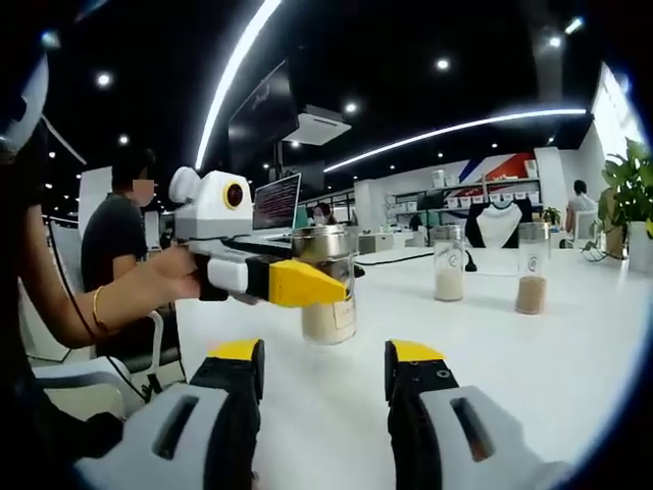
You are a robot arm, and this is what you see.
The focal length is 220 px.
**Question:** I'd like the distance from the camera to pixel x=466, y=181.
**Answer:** About 422cm.

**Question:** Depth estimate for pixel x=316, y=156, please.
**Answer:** The depth is 494cm.

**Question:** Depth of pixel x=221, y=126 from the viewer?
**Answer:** Roughly 309cm from the viewpoint.

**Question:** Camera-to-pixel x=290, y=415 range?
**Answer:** Its depth is about 11cm.

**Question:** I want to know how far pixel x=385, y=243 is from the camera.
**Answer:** Approximately 352cm.

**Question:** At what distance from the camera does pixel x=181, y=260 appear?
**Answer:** Around 17cm.

